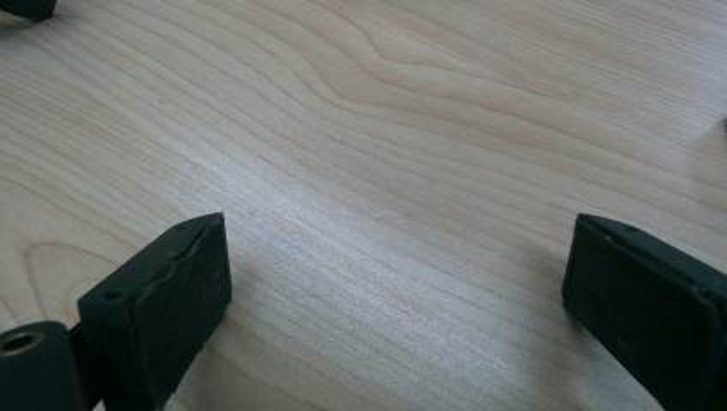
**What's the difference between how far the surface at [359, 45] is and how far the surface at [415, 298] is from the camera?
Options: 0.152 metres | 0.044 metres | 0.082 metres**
0.044 metres

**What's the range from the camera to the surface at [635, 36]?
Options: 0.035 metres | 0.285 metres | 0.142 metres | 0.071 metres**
0.142 metres

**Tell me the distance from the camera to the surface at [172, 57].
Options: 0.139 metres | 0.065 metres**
0.139 metres

